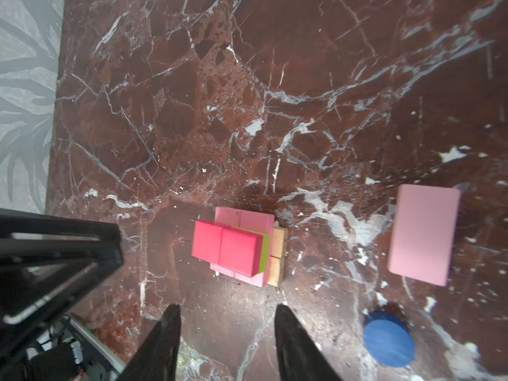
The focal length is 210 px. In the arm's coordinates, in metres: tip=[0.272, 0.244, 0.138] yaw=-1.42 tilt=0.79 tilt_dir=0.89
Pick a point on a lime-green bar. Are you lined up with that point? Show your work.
Lime-green bar: at (264, 254)
Spot straight below the gripper: (299, 259)
Offset right in the image ≈ -0.020 m
Offset up in the image ≈ 0.007 m
Image right, in the arm's axes = (cos(yaw), sin(yaw)) = (cos(-1.42), sin(-1.42)) = (0.150, -0.989)
Image up, in the arm's axes = (-sin(yaw), cos(yaw)) = (0.989, 0.150)
Move = offset right · image right + offset up · image up = -0.020 · (0.150, -0.989) + 0.007 · (0.989, 0.150) = (0.004, 0.021) m
New position = tip + move = (0.272, 0.244) + (0.004, 0.021) = (0.276, 0.265) m
Length of the move = √(0.004² + 0.021²) = 0.021 m
Lined up (within 0.02 m)? 0.021 ≥ 0.02, so no
